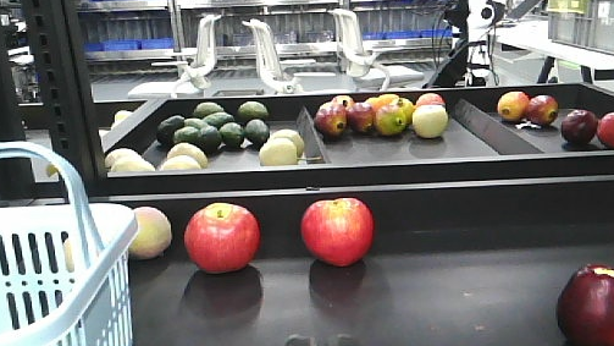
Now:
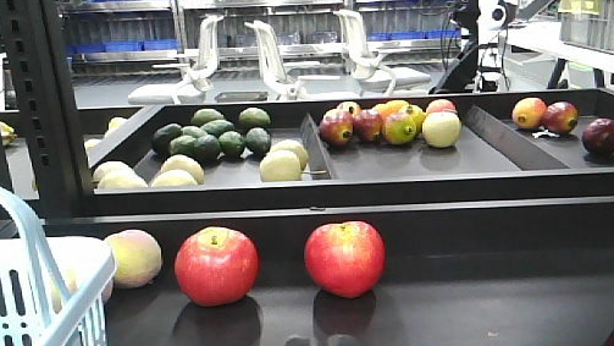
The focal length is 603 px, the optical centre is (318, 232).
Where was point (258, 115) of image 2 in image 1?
[256, 108]
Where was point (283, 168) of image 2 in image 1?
[281, 154]
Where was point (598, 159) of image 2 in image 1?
[575, 147]
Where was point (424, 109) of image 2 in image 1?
[413, 102]
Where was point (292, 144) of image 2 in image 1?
[289, 133]
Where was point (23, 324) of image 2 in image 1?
[56, 281]
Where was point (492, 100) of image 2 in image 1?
[478, 94]
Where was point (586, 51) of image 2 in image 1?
[572, 49]
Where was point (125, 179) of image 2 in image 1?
[134, 164]
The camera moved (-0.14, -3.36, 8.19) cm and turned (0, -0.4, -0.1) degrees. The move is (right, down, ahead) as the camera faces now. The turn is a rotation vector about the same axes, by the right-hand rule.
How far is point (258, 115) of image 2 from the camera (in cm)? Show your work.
Match in image 1: (256, 108)
Lens distortion: small
Corrected for the turn = (256, 108) rotated by (0, 0.4, 0.1) degrees = (260, 108)
Shift in y = 108 - 115 = -7 px, too small to triangulate
Estimated depth ≈ 152.9 cm
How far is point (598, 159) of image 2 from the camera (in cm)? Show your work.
Match in image 1: (575, 147)
Lens distortion: small
Corrected for the turn = (575, 147) rotated by (0, 0.4, 0.1) degrees = (580, 147)
Shift in x = 580 - 598 = -18 px
Pixels from centre = 580 - 318 = 262 px
Depth = (focal length * move right - pixels from centre * move ahead) / shift = (603 * (-0.14) - 262 * 8.19) / (-18) = (-84.42 - 2145.78) / (-18) = -2230.2 / (-18) = 123.9 cm
